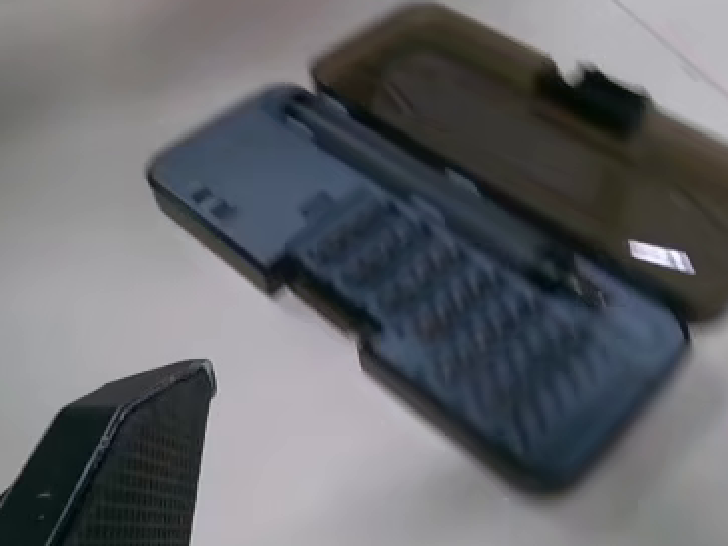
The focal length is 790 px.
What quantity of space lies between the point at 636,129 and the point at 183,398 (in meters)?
0.282

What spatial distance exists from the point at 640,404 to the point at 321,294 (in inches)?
4.35

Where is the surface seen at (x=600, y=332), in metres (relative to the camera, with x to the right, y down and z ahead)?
(0.077, 0.019, 0.257)

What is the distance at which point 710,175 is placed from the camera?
311 millimetres

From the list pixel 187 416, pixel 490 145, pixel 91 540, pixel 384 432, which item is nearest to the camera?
pixel 91 540

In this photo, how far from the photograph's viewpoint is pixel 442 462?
23.5cm

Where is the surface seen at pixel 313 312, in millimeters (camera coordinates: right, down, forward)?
(-17, 14, 277)

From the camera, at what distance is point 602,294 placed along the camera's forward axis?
0.268m

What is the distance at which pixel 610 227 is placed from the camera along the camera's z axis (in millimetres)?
292

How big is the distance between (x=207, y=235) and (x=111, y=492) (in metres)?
0.231

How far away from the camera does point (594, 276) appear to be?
274 mm

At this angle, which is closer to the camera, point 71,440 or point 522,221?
point 71,440

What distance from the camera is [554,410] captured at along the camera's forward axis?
23.8 cm

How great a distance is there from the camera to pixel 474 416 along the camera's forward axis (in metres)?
0.237

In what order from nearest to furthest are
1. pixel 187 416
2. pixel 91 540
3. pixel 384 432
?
pixel 91 540
pixel 187 416
pixel 384 432

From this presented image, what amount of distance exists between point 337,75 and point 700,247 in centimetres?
17.1

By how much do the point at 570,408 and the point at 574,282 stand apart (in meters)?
0.052

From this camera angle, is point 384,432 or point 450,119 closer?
point 384,432

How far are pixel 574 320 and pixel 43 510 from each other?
220mm

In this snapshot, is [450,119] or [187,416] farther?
[450,119]

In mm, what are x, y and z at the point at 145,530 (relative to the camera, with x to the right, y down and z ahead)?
(-21, 25, 76)

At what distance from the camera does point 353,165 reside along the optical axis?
0.315 meters

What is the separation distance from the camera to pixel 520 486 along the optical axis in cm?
22.8
